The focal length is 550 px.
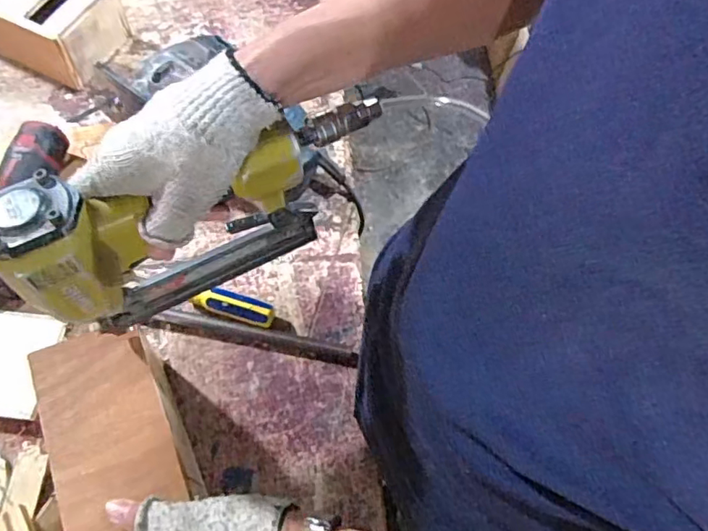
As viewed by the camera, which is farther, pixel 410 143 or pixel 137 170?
pixel 410 143

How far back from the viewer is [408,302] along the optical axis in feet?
1.205

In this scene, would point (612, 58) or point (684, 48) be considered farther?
point (612, 58)

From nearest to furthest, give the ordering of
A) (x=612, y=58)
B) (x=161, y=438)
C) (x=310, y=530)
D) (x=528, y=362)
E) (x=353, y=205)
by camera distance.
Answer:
(x=612, y=58) < (x=528, y=362) < (x=310, y=530) < (x=161, y=438) < (x=353, y=205)

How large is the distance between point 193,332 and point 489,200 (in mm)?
405

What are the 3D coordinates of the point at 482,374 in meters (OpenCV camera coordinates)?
(0.073, 0.062, 0.323)

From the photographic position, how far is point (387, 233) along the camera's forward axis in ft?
4.979

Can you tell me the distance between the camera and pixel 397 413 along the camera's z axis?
42.2cm

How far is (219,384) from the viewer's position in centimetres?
57.7

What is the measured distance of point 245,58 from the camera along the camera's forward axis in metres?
0.324

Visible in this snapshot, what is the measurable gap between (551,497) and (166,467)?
28.3 cm

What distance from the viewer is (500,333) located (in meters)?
0.312

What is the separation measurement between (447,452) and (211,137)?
0.247 m

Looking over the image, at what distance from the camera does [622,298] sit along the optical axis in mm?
255

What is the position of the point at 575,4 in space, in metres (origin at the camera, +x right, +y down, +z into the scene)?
(0.097, -0.114, 0.245)

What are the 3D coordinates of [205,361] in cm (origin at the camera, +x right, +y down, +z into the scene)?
(-16.0, 10.2, 58.6)

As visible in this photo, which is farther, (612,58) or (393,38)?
(393,38)

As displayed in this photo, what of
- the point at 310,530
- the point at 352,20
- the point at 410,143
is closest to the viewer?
the point at 352,20

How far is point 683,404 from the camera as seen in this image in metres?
0.244

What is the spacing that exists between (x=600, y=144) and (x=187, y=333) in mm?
476

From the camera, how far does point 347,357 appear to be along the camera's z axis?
59.7 cm

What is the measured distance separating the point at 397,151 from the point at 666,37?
4.773ft

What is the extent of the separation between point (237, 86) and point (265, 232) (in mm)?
162
